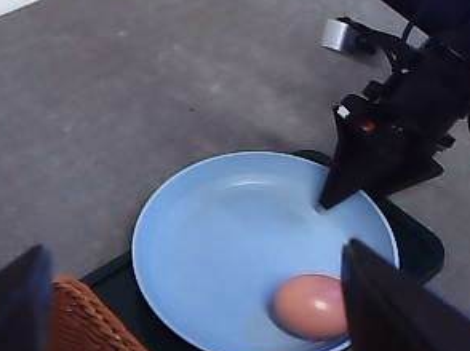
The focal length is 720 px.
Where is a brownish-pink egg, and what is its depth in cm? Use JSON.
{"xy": [309, 311], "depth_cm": 51.6}
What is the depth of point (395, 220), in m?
0.610
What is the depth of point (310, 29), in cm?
85.7
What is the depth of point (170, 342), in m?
0.524
